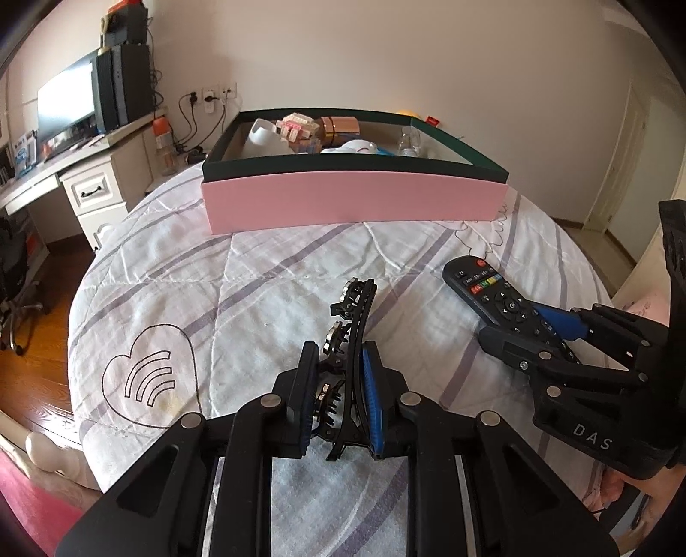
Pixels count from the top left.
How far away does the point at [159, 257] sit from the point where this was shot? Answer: 161 millimeters
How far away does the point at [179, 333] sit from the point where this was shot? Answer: 123 millimeters
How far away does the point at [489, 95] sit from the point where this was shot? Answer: 1069 millimeters
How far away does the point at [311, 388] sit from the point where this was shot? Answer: 86 millimeters
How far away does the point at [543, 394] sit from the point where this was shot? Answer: 75 millimeters
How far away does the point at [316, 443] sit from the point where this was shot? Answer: 94 millimeters
